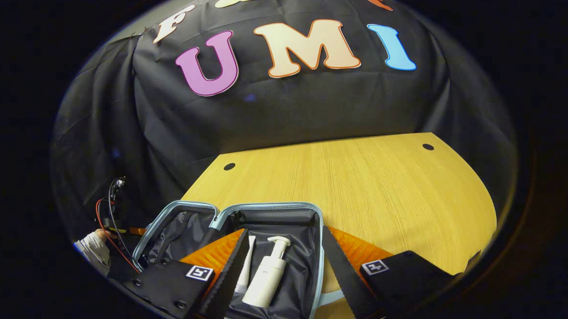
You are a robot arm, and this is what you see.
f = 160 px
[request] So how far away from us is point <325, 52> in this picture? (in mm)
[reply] around 449 millimetres
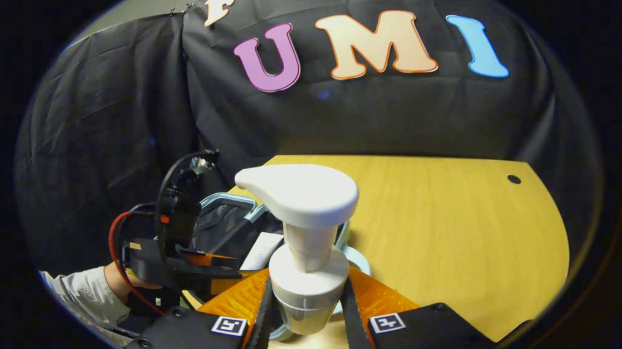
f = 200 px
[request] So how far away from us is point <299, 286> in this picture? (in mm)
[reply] around 87 millimetres
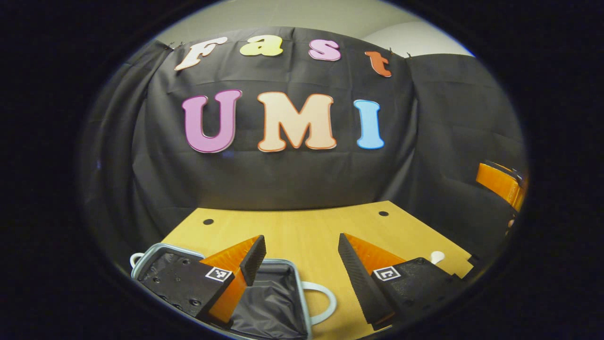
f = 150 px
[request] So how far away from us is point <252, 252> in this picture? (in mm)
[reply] around 100 millimetres
